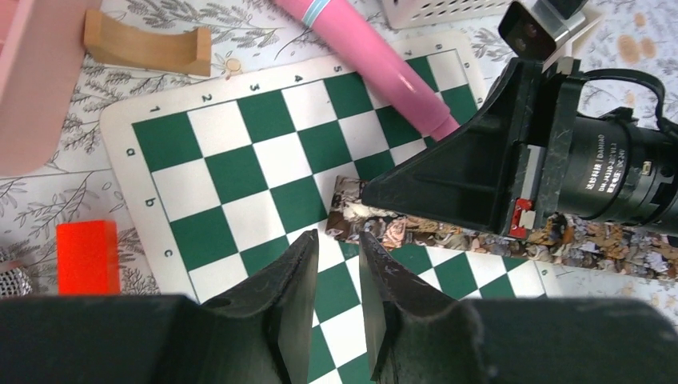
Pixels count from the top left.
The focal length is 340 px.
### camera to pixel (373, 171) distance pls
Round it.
29 cm

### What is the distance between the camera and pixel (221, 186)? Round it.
25 cm

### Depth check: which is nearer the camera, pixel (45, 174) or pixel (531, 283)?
pixel (45, 174)

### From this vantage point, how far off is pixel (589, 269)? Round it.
37 cm

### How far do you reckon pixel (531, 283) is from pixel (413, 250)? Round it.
14 cm

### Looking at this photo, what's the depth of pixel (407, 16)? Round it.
30 cm

